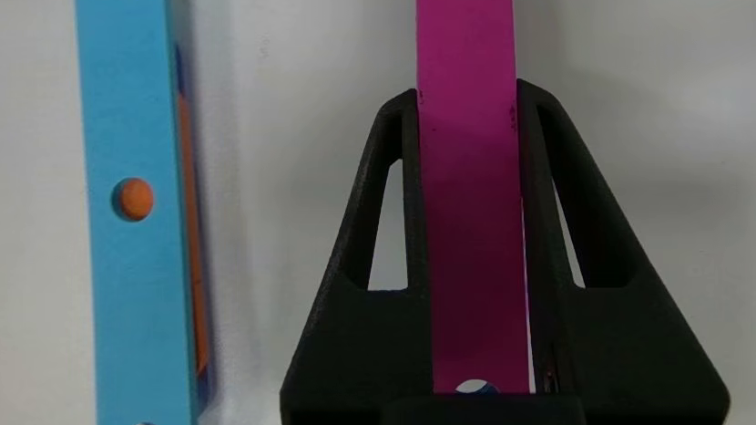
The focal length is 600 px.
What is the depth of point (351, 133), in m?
0.134
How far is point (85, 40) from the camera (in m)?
0.126
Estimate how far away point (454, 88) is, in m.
0.121
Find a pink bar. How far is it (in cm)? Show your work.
Pixel: (466, 25)
Endpoints: (417, 106), (517, 101)
Size in the image = sqrt((517 - 417)**2 + (106 - 101)**2) = 100 px
Physical size ~ 2.0 cm
Distance = focal length * physical size / size in the image = 600 * 2.0 / 100 = 12.0 cm
